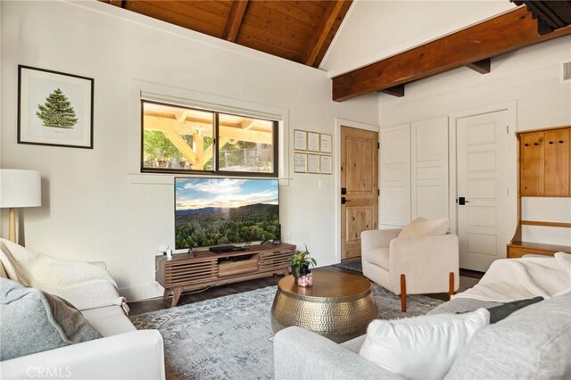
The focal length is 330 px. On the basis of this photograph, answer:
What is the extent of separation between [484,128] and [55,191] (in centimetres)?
489

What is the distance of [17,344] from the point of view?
1014 mm

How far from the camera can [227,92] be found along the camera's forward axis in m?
3.87

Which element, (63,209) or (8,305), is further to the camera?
(63,209)

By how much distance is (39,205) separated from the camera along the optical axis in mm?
2496

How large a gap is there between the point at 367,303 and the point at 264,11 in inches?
143

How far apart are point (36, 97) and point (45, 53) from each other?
391mm

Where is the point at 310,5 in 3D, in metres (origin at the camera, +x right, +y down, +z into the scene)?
(0.32, -2.42, 4.30)

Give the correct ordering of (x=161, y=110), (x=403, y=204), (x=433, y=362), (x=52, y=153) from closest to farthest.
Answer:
(x=433, y=362) < (x=52, y=153) < (x=161, y=110) < (x=403, y=204)

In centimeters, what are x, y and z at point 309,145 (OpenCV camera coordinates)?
(33, -62, 459)

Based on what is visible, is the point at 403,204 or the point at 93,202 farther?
the point at 403,204

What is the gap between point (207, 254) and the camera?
327 centimetres

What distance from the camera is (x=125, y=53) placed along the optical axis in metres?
3.19

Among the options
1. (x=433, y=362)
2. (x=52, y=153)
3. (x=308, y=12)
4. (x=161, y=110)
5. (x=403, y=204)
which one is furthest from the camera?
(x=403, y=204)

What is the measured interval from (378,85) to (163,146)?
9.07ft

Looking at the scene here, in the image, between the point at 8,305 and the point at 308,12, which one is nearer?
the point at 8,305

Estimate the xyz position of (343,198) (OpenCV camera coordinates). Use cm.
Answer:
(90, 13, 504)

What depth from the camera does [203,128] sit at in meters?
3.83

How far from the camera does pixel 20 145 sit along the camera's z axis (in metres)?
2.71

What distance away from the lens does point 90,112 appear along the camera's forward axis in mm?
3010

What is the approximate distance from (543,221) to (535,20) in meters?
2.13

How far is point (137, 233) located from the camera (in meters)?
3.25

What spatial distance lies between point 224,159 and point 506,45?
311cm
